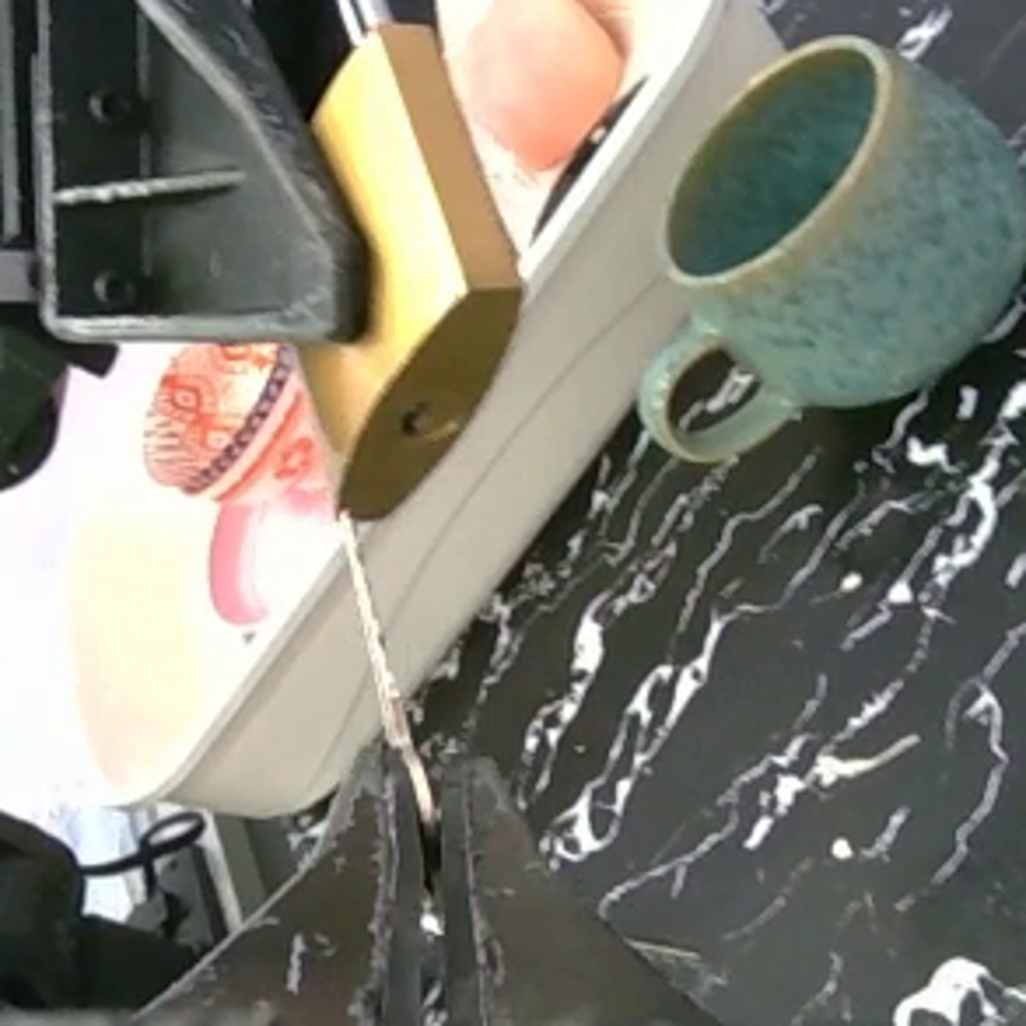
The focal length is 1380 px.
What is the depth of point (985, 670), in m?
0.39
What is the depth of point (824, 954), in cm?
38.9
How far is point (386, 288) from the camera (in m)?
0.18
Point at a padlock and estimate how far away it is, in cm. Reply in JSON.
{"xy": [393, 393], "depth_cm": 18.1}
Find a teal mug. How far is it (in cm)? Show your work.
Location: (845, 229)
Edges: (647, 430), (972, 106)
Size in the image = √((972 − 647)² + (430 − 106)²) = 459 px
Actual size ≈ 13.8 cm
Distance from the camera = focal length × actual size ÷ size in the image = 1380 × 13.8 ÷ 459 = 41.5 cm
